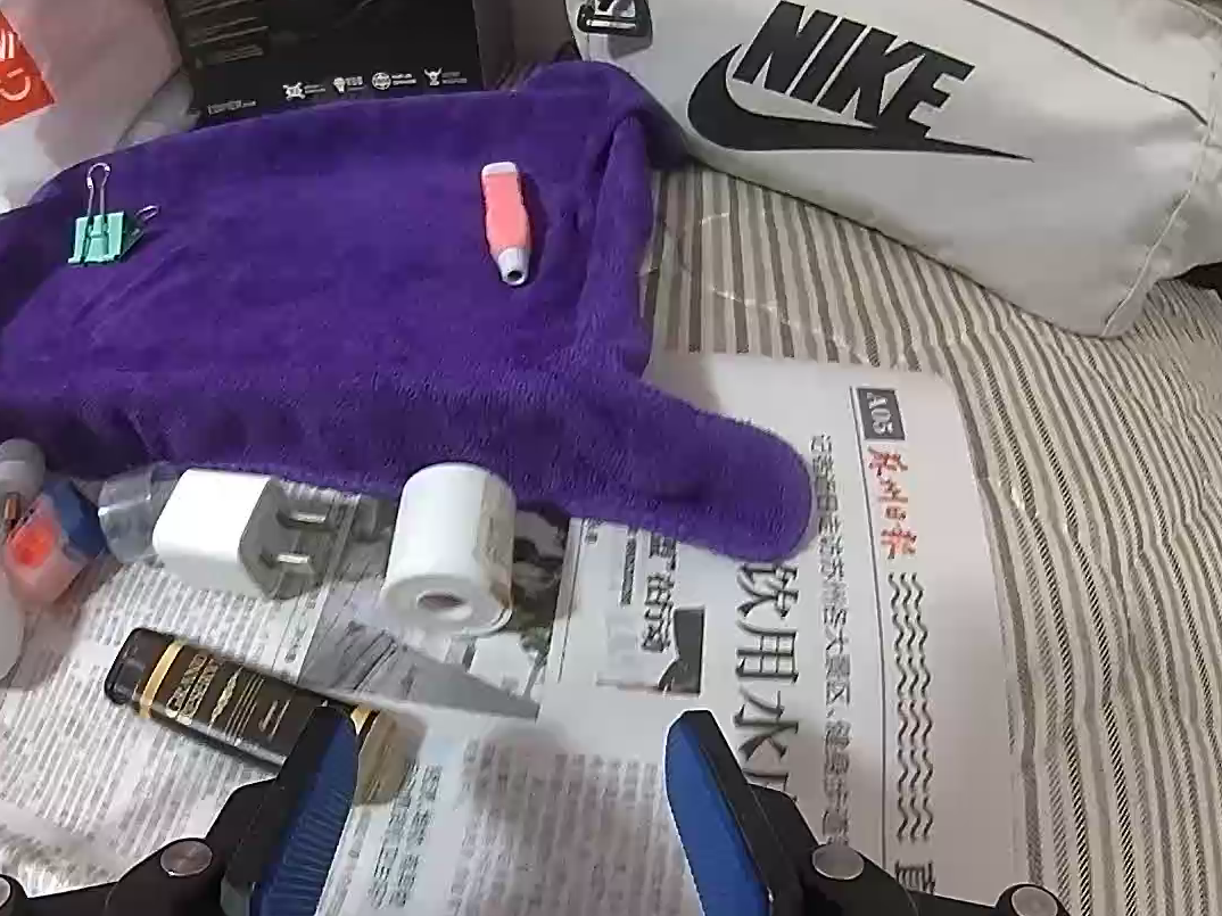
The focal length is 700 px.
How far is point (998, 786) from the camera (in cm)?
12.9
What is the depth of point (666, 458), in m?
0.160
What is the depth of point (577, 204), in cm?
26.4
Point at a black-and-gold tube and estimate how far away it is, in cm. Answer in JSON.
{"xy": [236, 699], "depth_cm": 15.4}
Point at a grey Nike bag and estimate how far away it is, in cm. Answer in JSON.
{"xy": [930, 77], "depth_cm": 18.3}
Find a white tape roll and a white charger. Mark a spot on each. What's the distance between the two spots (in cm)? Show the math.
White tape roll: pixel (445, 559), depth ≈ 15.0 cm
White charger: pixel (225, 529), depth ≈ 16.4 cm
Difference across the image ≈ 5.7 cm
Depth difference = 16.4 − 15.0 = 1.4 cm
Distance = √(difference across the image² + depth difference²) = √(5.7² + 1.4²) = 5.9 cm
